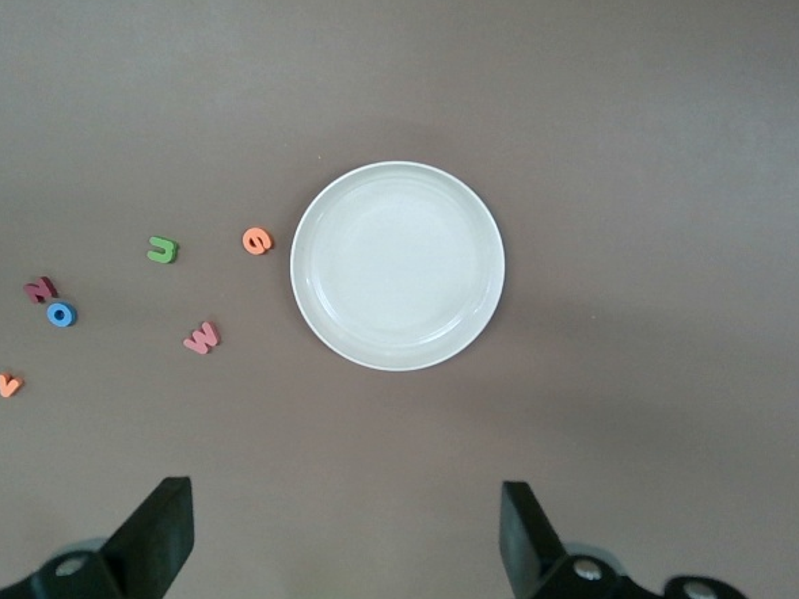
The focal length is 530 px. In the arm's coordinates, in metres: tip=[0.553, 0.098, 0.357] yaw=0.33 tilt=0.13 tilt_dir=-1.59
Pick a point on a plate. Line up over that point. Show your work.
Plate: pixel (399, 269)
Going straight down, the gripper lands at: (386, 277)
Error right in the image ≈ 0.012 m
Error up in the image ≈ 0.008 m
Image right, in the arm's axes = (cos(yaw), sin(yaw)) = (cos(0.33), sin(0.33)) = (0.946, 0.324)
Image up, in the arm's axes = (-sin(yaw), cos(yaw)) = (-0.324, 0.946)
Move = error right × image right + error up × image up = 0.012 × (0.946, 0.324) + 0.008 × (-0.324, 0.946) = (0.009, 0.011) m
Goal = tip + move = (0.553, 0.098) + (0.009, 0.011) = (0.562, 0.109) m
Distance to move = √(0.009² + 0.011²) = 0.014 m
Already lined up (within 0.02 m)? 0.014 < 0.02, so yes
